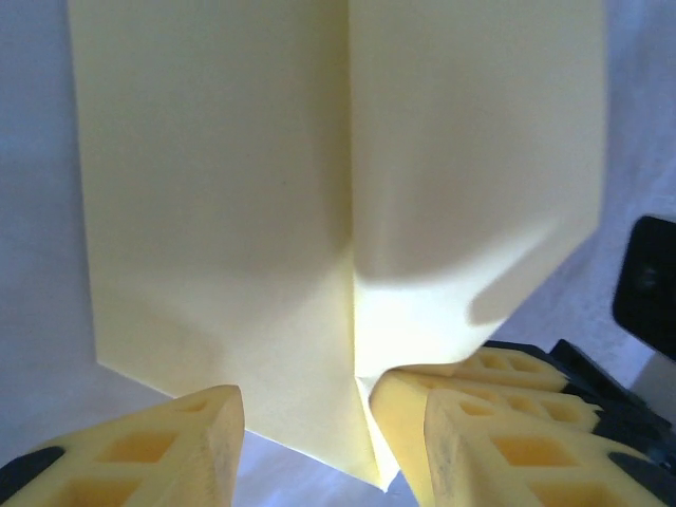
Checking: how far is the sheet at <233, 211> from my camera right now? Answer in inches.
3.5 in
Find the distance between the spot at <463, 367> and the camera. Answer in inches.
5.4 in
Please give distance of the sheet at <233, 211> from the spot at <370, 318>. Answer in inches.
2.3 in
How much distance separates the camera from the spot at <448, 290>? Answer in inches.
5.4 in
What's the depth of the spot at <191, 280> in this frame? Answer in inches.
3.5 in
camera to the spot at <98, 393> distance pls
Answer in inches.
3.3 in
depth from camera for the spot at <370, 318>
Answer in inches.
5.0 in
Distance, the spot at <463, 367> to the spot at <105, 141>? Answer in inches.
4.7 in
